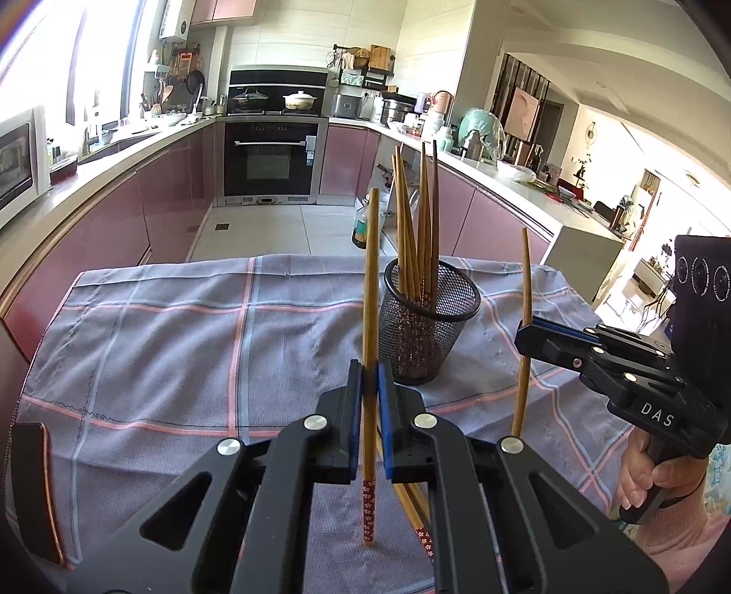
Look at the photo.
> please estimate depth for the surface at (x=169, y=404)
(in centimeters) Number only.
18.9
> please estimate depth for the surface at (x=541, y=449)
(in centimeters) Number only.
21.9
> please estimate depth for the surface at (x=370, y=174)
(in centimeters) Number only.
217.6
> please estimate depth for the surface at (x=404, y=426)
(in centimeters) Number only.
8.0
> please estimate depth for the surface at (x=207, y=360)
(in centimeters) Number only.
23.7
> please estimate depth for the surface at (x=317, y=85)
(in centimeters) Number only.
200.5
